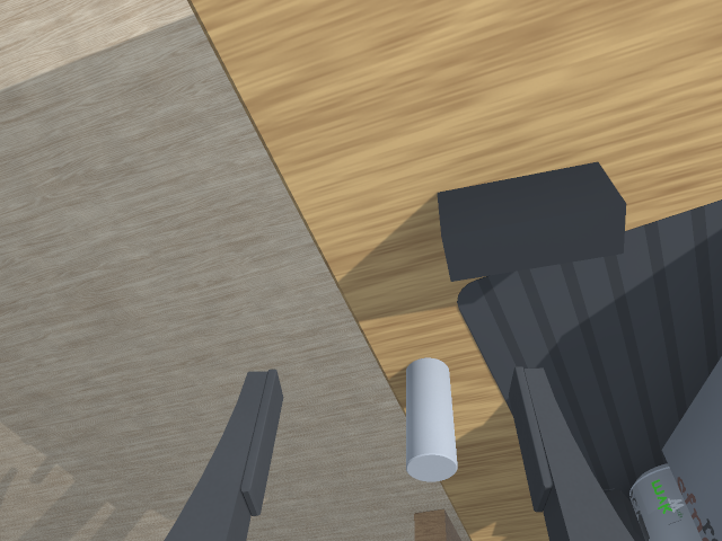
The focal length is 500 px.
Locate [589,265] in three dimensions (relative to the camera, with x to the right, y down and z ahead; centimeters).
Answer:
(9.1, -0.2, 19.6)

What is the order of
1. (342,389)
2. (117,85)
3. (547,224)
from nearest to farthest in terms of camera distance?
(547,224), (117,85), (342,389)

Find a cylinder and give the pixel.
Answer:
(430, 422)

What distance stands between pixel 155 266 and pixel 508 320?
1222 mm

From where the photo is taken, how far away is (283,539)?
7.203ft

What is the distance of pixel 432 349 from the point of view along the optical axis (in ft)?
0.76

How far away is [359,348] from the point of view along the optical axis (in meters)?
1.43

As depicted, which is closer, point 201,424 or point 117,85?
point 117,85

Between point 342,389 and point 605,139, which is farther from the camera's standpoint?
point 342,389

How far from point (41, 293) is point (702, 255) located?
1533mm

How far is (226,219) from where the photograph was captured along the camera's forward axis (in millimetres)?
1192

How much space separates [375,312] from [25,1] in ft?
3.46

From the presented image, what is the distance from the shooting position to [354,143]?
0.565ft

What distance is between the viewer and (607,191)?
6.07 inches

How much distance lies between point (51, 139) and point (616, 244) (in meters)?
1.22

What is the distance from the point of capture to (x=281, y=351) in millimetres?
1458

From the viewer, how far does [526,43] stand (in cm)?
14.8

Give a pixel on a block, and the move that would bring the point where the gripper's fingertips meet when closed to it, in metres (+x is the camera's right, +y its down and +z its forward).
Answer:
[531,222], offset (0.044, -0.044, 0.021)

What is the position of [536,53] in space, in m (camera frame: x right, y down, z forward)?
(0.053, -0.066, 0.149)
